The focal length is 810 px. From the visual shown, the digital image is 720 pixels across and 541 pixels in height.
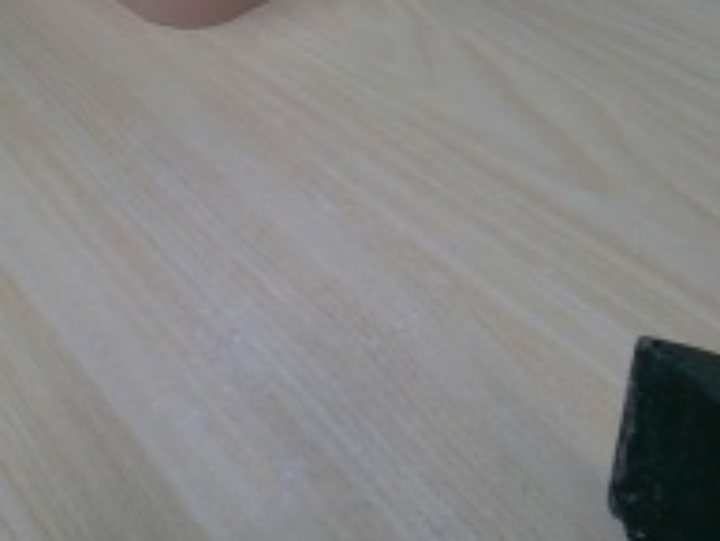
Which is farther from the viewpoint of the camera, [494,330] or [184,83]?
[184,83]

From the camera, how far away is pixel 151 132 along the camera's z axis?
0.207m

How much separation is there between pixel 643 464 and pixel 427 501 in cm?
5.7

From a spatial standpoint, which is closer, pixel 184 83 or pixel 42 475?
pixel 42 475

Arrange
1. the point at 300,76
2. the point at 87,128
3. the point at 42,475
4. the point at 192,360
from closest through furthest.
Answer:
the point at 42,475 → the point at 192,360 → the point at 87,128 → the point at 300,76

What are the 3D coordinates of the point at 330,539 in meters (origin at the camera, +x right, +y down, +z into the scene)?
(-0.005, 0.047, 0.140)

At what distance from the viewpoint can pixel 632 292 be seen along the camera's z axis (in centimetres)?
18.6

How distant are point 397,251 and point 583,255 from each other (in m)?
0.042

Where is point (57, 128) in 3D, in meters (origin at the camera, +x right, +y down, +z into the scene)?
(-0.079, -0.037, 0.205)

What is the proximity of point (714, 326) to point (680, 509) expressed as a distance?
0.100 metres

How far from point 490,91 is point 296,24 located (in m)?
0.061

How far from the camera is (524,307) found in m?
0.180

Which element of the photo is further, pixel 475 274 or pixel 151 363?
pixel 475 274

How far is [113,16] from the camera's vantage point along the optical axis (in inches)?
9.50

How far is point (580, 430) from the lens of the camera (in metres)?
0.161

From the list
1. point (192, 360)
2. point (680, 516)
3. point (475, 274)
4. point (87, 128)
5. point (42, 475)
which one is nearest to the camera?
point (680, 516)

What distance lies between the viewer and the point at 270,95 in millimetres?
222

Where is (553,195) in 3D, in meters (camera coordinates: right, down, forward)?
(0.045, -0.018, 0.205)

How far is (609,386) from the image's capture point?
169 millimetres

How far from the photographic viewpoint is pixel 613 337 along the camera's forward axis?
0.178m

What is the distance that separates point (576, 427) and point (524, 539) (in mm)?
27

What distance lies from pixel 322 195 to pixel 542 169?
0.182 feet

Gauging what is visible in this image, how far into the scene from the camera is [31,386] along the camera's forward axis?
6.01 inches
